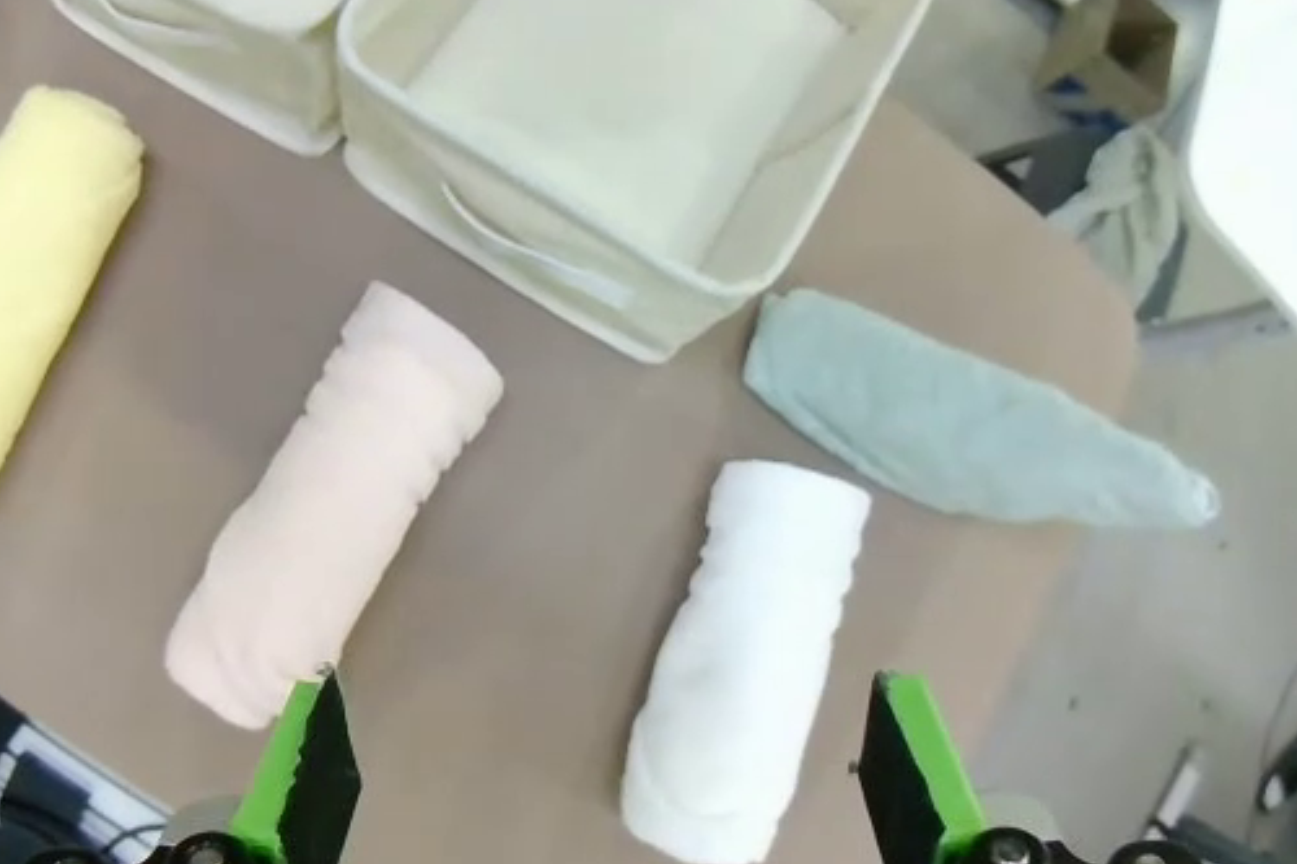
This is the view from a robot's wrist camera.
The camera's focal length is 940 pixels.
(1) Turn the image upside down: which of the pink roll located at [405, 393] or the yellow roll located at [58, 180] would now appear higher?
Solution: the pink roll
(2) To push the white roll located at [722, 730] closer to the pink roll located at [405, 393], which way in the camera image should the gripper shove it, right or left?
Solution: left
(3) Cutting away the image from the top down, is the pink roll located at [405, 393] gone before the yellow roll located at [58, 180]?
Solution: no
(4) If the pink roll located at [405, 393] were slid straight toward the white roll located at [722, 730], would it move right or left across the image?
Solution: right
